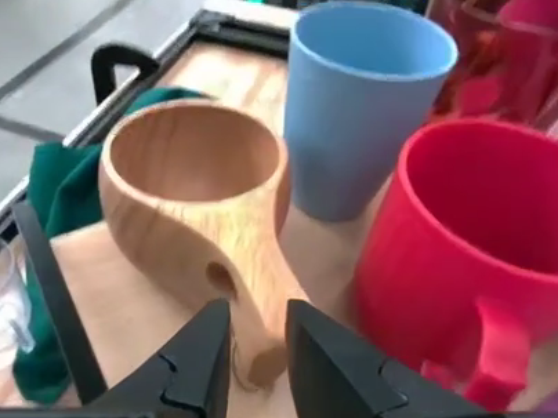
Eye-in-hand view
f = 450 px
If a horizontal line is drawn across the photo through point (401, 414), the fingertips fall above it.
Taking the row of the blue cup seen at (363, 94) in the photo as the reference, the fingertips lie below it.
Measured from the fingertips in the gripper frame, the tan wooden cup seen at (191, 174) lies 0.029 m left, 0.005 m up and 0.158 m forward.
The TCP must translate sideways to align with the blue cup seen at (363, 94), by 0.050 m right.
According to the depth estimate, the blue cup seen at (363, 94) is 0.194 m from the camera.
